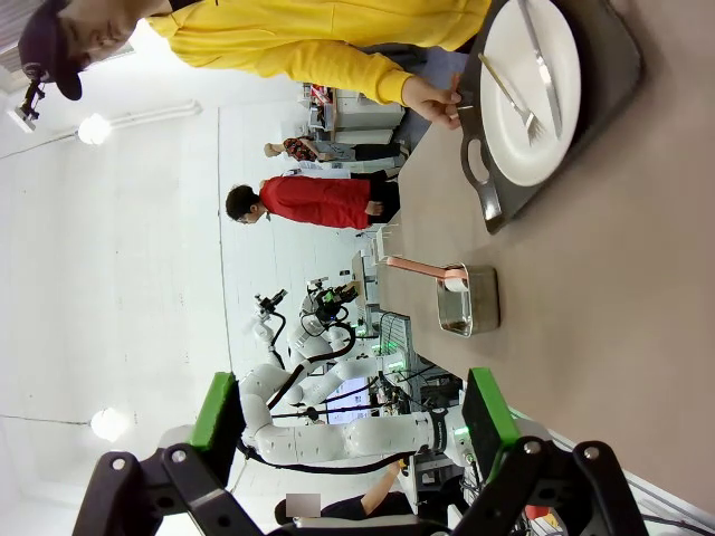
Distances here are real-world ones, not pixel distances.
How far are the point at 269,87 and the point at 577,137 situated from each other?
5.47m

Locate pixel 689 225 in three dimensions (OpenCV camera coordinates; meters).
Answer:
(0.273, -0.041, 0.254)

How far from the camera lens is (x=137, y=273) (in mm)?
4814

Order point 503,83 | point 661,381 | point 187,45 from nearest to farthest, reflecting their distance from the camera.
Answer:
point 661,381
point 503,83
point 187,45

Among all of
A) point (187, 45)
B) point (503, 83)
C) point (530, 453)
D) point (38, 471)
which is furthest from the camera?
point (38, 471)

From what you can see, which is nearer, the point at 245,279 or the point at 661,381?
the point at 661,381

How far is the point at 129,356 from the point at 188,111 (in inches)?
137.34

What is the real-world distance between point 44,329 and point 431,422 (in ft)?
18.39

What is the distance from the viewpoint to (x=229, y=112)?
5275 millimetres

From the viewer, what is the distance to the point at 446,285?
0.79 m

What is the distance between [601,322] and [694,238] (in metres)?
0.16

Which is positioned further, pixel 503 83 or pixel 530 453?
pixel 503 83

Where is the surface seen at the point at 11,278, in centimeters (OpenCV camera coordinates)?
(-498.5, 6.1, 424.3)

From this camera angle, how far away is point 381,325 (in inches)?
120.17

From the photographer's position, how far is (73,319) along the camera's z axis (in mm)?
4493

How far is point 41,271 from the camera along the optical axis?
442.6cm

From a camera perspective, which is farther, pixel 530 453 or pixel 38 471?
pixel 38 471

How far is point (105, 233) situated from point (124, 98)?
1884mm

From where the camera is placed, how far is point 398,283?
233.6cm

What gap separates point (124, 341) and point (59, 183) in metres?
2.53

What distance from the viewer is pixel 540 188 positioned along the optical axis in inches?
18.77

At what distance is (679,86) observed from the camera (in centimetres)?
23.4

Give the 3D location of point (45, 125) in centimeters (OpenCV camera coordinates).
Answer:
(-466.9, -220.6, 439.9)
